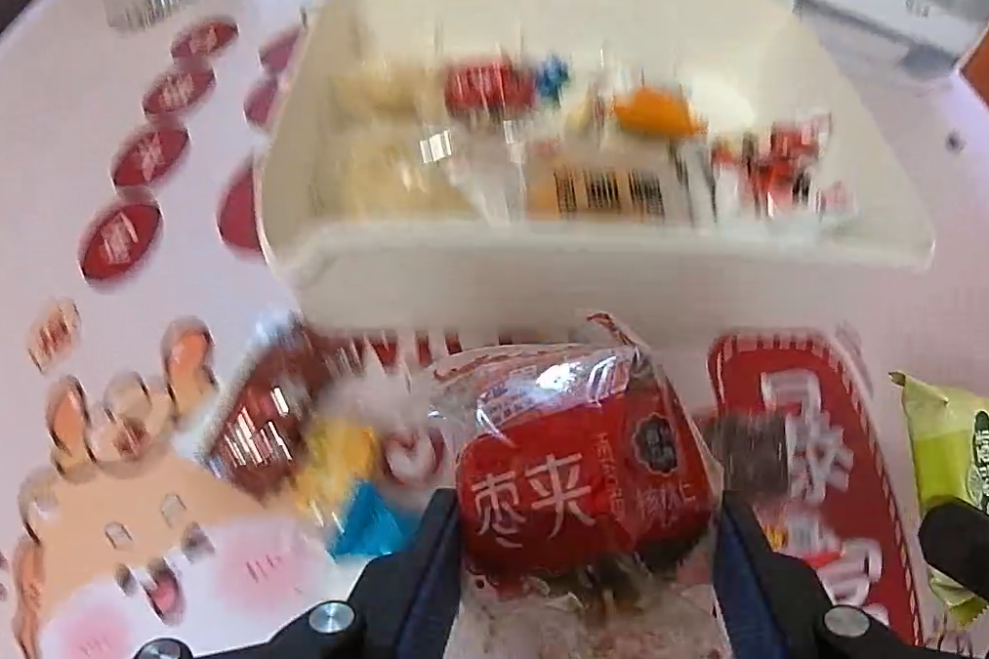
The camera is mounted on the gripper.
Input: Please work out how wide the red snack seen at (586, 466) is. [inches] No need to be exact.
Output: It's about 2 inches across.
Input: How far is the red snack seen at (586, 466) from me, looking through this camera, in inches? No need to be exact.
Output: Approximately 4 inches.
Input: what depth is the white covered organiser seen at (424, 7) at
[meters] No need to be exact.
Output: Depth: 0.34 meters.
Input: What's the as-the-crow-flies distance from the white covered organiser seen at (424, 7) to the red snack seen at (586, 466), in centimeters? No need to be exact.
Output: The distance is about 36 centimeters.
